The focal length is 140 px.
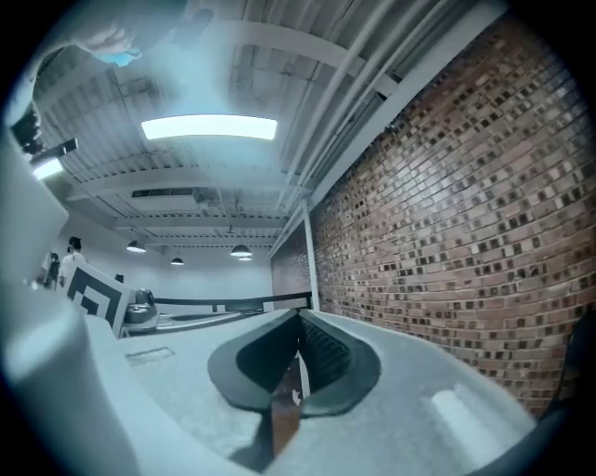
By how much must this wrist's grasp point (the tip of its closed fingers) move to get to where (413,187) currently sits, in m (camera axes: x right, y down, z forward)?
(0.839, -0.442, 0.715)

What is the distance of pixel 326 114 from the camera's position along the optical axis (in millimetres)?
1391

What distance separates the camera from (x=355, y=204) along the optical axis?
57.23 inches

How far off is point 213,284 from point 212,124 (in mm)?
6878

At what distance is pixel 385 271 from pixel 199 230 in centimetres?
551.4

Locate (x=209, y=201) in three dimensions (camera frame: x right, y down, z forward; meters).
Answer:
(-1.804, -0.789, 2.483)

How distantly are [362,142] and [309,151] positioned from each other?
941mm

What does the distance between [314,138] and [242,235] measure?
469.4cm

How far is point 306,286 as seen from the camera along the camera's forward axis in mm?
2740

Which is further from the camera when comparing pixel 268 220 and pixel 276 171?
pixel 268 220

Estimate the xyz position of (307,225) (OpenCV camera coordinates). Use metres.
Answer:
(0.132, -0.249, 2.314)

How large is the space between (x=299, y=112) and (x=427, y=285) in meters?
2.121

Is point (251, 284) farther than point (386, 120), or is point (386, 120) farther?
point (251, 284)

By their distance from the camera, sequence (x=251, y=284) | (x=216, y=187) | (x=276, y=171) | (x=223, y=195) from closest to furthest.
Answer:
(x=216, y=187) < (x=276, y=171) < (x=223, y=195) < (x=251, y=284)

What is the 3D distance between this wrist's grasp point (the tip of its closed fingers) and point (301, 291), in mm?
3145

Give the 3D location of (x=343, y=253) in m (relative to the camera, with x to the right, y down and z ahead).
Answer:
(0.531, 0.159, 1.673)

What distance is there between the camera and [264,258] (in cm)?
725.0

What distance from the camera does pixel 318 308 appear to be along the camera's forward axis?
1985 millimetres

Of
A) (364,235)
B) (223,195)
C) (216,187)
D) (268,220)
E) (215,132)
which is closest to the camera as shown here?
(215,132)

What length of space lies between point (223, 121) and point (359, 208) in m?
1.493

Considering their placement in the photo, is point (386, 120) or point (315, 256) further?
point (315, 256)

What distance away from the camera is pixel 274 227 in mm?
4116

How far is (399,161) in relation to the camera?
0.900m

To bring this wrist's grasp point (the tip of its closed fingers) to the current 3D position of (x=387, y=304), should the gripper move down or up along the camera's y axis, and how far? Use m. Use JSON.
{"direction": "down", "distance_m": 0.499}

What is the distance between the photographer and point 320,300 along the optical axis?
2.195 m

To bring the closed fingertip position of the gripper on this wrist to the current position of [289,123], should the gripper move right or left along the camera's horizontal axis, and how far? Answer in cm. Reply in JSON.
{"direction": "left", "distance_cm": 13.0}

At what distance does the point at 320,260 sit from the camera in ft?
7.283
